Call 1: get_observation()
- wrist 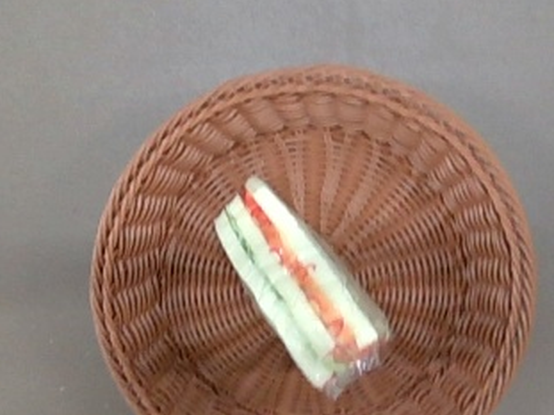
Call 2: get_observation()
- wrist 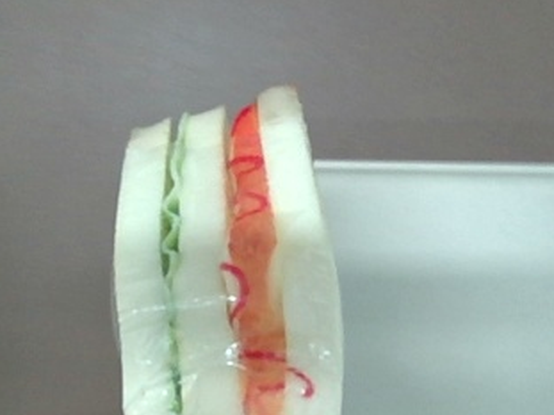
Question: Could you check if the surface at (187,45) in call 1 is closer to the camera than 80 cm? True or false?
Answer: True.

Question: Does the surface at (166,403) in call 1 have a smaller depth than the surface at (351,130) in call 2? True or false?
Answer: False.

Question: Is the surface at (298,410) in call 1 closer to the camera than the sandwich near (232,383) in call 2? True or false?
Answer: False.

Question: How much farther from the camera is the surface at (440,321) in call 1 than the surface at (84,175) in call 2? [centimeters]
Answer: 16.4 cm.

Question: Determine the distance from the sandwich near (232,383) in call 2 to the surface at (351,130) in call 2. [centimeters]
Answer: 20.7 cm.

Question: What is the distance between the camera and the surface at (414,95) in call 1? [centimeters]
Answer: 43.3 cm.

